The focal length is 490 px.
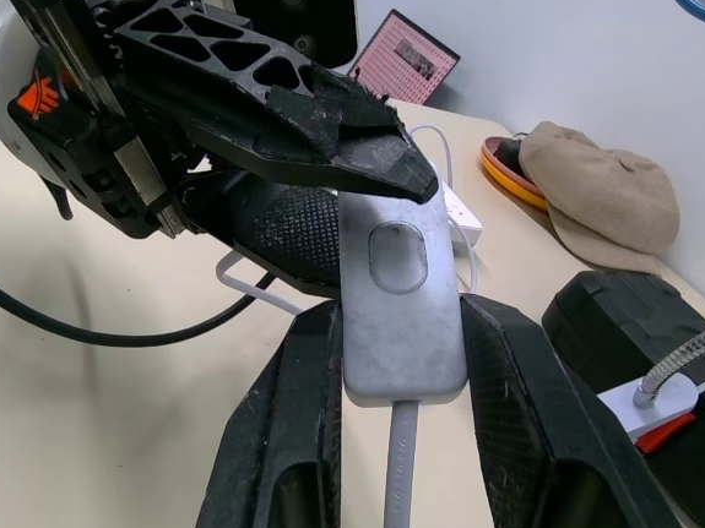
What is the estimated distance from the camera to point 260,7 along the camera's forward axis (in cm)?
15.1

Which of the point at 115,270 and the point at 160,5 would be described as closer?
the point at 160,5

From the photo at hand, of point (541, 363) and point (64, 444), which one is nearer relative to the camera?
point (541, 363)

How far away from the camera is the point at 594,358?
0.36 meters

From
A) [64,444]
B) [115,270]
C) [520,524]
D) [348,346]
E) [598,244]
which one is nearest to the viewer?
[520,524]

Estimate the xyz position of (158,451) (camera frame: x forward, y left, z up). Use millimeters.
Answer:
(216, 88, -85)

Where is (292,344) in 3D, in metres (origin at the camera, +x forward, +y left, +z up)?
(0.078, 0.010, -0.013)

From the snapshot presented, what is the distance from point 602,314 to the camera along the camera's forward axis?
1.158 ft

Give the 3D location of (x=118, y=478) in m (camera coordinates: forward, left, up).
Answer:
(0.201, 0.099, -0.091)

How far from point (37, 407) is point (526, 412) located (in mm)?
224

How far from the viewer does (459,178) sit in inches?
25.78

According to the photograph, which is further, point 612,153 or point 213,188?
point 612,153

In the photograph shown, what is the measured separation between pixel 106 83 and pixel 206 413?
176mm

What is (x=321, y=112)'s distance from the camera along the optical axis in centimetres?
9.0

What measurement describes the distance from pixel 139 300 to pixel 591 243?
0.52 m

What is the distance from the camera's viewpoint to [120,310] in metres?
0.27

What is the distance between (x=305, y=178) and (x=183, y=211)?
65 mm

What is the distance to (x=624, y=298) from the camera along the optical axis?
37.5cm

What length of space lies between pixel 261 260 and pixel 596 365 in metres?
0.31

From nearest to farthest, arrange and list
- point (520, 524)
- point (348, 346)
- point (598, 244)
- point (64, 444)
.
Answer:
1. point (520, 524)
2. point (348, 346)
3. point (64, 444)
4. point (598, 244)

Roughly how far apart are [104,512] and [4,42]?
0.560ft

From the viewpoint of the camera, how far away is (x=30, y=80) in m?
0.13

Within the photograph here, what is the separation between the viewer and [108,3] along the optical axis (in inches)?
4.38
